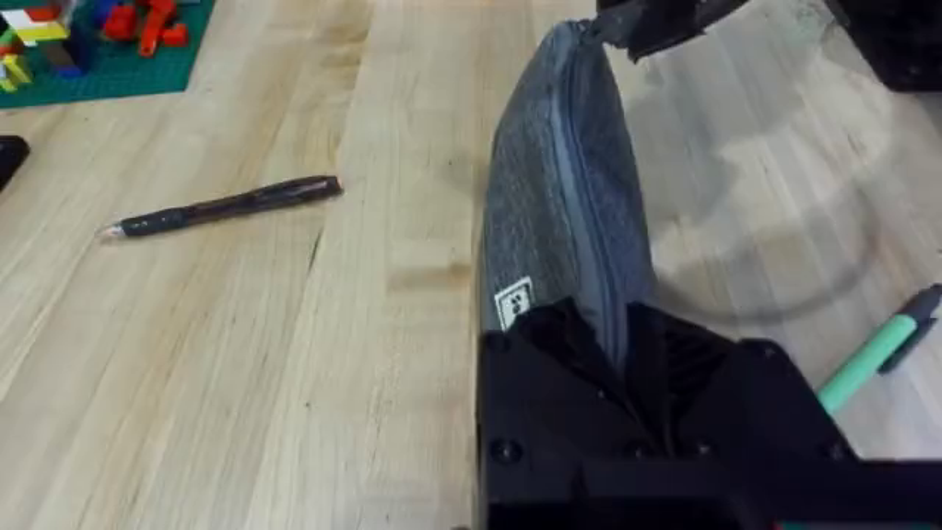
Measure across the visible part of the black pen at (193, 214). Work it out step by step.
Real size ≈ 14.8 cm
Edge pixels: (99, 235), (339, 182)
Size in the image = √((339 − 99)² + (235 − 182)²) = 246 px
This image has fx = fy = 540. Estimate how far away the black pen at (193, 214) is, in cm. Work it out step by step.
Distance = focal length × real size / size in the image = 540 × 14.8 / 246 = 32.5 cm
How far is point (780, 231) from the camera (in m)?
0.306
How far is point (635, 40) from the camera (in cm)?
21.7
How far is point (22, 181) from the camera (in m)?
0.354
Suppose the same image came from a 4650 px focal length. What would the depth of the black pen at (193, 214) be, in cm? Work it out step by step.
Distance = focal length × real size / size in the image = 4650 × 14.8 / 246 = 279.8 cm
